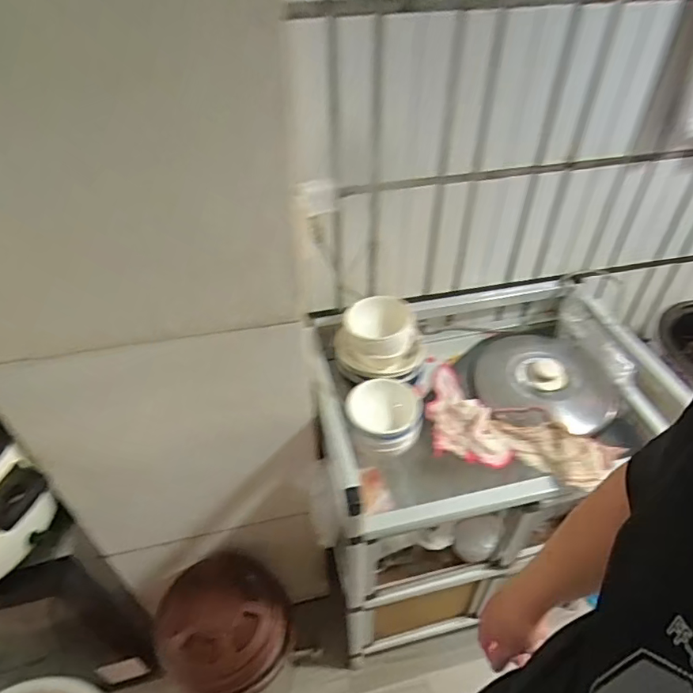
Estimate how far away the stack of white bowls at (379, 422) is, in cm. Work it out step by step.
Edge pixels: (344, 413), (423, 413)
True span ~ 12.7 cm
Apparent span = 423 - 344 = 79 px
Focal length ~ 500 px
Depth = focal length * true span / apparent span = 500 * 12.7 / 79 = 80.4 cm
